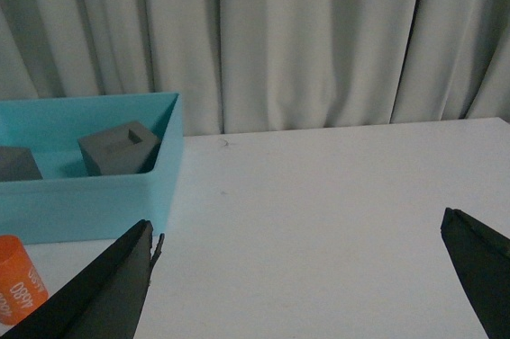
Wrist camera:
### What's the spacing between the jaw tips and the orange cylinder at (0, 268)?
Something like 32.9 centimeters.

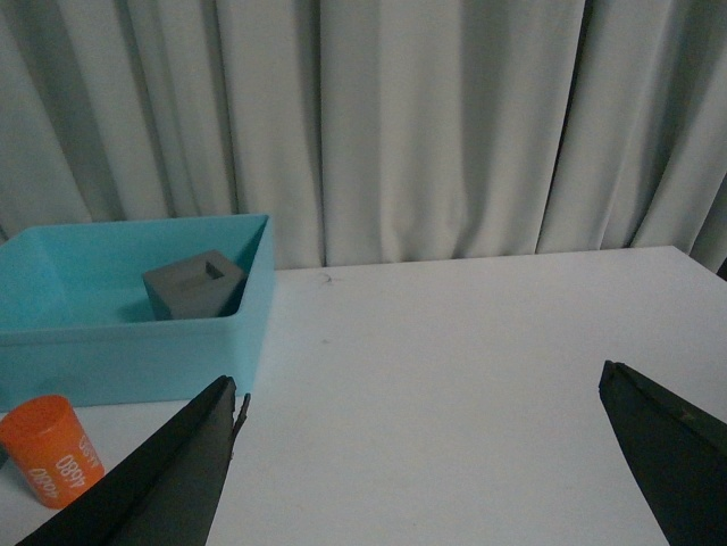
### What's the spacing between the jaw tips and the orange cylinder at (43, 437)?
Something like 32.9 centimeters.

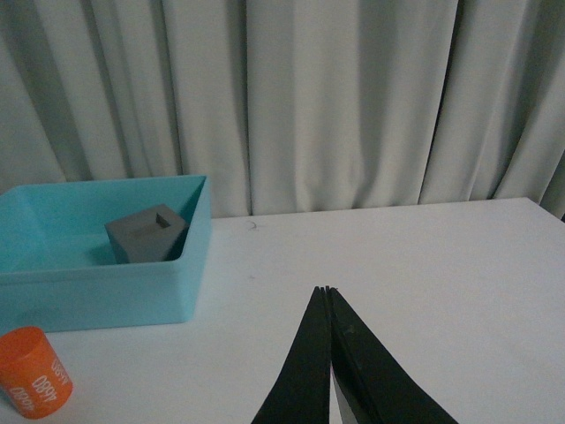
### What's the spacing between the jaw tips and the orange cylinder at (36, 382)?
Something like 34.1 centimeters.

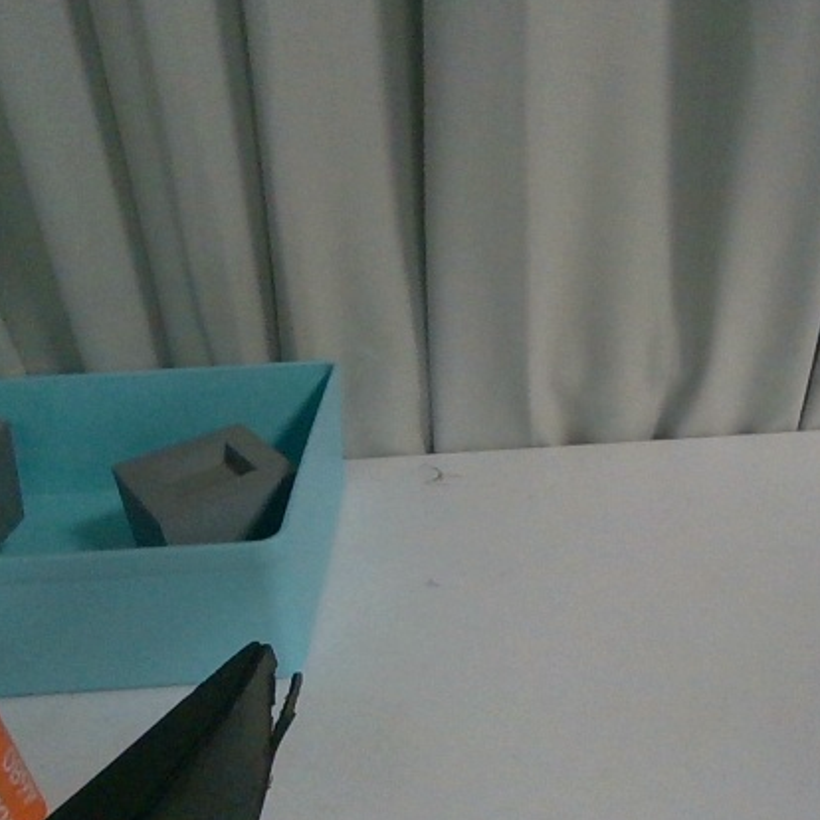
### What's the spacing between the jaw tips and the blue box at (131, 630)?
Something like 38.3 centimeters.

